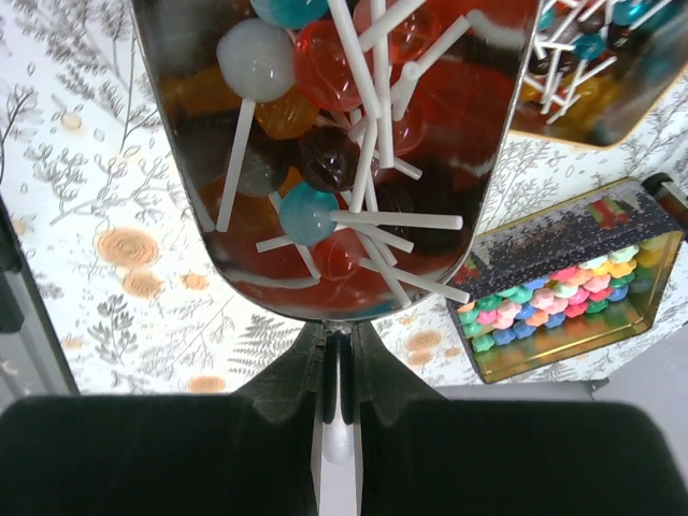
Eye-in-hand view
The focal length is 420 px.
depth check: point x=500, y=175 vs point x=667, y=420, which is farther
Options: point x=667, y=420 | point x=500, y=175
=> point x=667, y=420
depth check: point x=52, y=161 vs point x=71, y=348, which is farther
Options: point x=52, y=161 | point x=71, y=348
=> point x=71, y=348
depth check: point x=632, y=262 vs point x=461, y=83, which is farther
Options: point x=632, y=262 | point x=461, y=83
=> point x=632, y=262
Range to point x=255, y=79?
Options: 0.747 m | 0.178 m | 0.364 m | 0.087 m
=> 0.087 m
